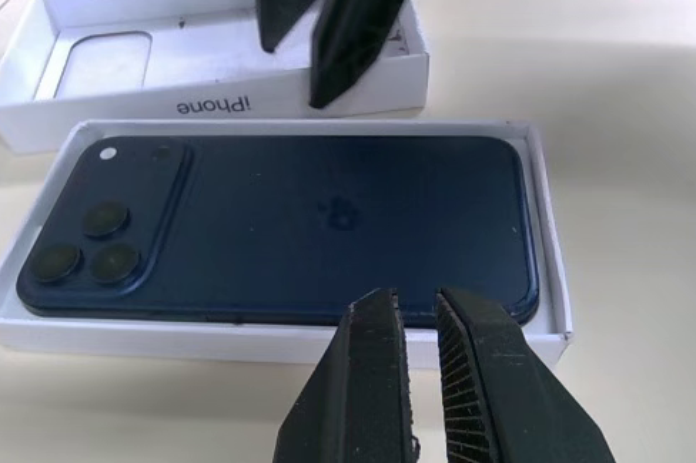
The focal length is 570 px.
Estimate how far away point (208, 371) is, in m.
0.171
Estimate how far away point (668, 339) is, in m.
0.170
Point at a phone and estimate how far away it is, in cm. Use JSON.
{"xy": [146, 238], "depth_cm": 18.0}
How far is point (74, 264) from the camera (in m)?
0.172
